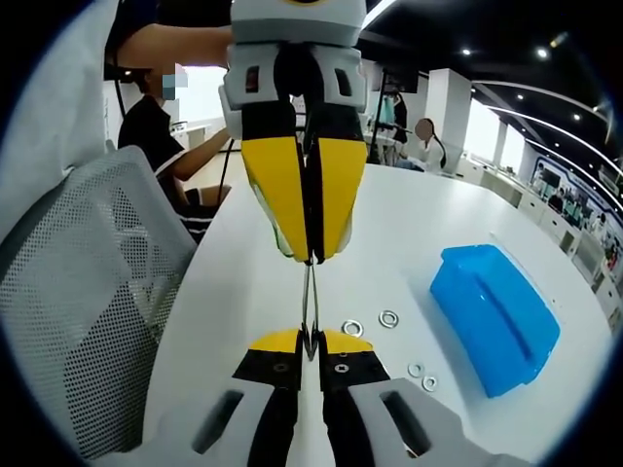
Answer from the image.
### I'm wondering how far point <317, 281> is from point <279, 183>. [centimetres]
Roughly 15.4 centimetres

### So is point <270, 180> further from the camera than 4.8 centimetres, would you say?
Yes

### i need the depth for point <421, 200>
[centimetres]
Roughly 44.3 centimetres

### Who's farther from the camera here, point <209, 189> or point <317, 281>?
Point <209, 189>

